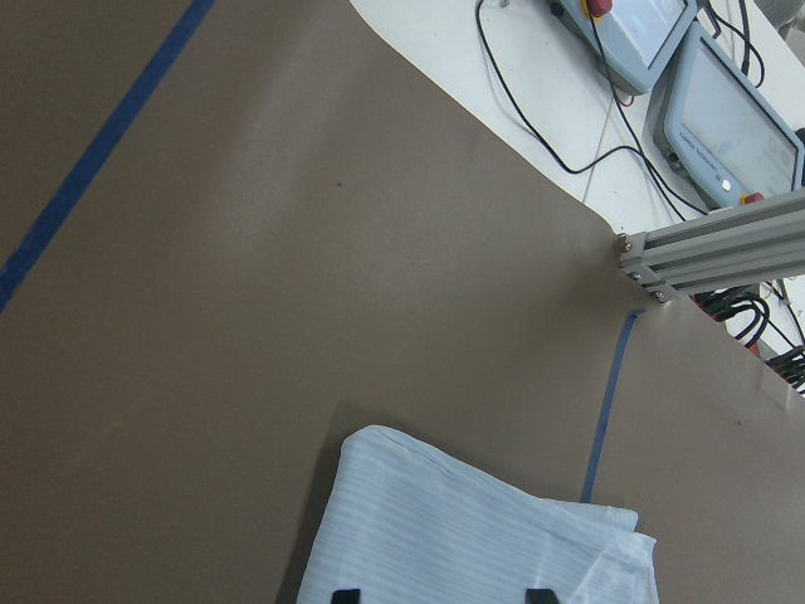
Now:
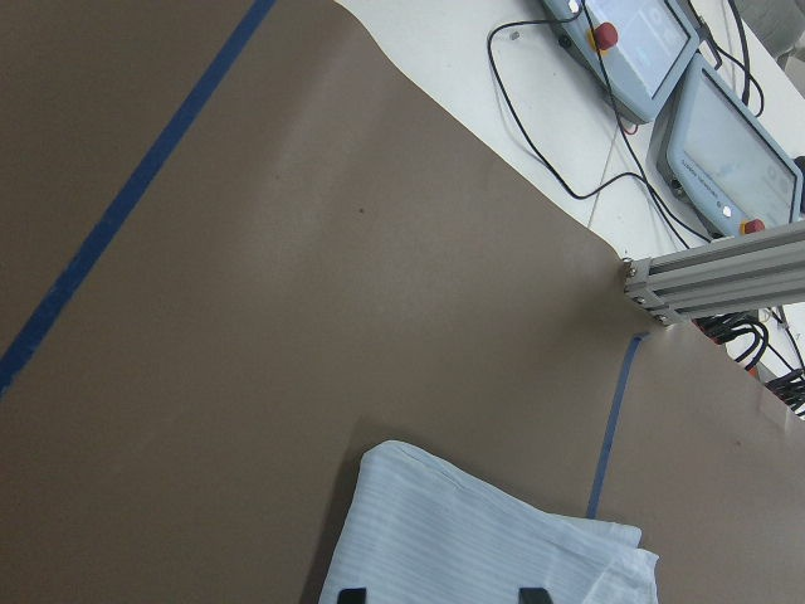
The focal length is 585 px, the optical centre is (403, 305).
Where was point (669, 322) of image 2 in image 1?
[666, 299]
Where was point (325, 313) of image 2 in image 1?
[300, 293]
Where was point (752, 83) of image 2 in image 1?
[752, 53]
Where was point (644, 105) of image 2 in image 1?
[640, 75]
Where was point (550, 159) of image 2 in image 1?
[542, 132]
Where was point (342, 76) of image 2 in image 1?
[317, 41]
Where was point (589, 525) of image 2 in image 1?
[583, 509]
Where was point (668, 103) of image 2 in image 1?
[665, 73]
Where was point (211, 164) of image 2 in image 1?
[175, 135]
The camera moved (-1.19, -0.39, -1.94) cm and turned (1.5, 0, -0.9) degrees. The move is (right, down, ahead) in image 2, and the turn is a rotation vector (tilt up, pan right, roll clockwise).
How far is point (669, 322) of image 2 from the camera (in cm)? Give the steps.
Same point in image 1: (666, 299)
Lens distortion: small
Corrected for the turn = (666, 299) rotated by (-1.5, 0, 0.9) degrees = (666, 318)
Shift in y = 318 - 322 = -4 px, too small to triangulate
Estimated depth: about 53.6 cm
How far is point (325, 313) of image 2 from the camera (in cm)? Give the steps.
Same point in image 1: (300, 293)
Lens distortion: small
Corrected for the turn = (300, 293) rotated by (-1.5, 0, 0.9) degrees = (300, 307)
Shift in x = 300 - 325 = -25 px
Pixels from centre = 300 - 403 = -103 px
Depth = (focal length * move right - pixels from centre * move ahead) / shift = (585 * (-1.19) - (-103) * (-1.94)) / (-25) = (-696.15 - 199.82) / (-25) = -895.97 / (-25) = 35.8 cm
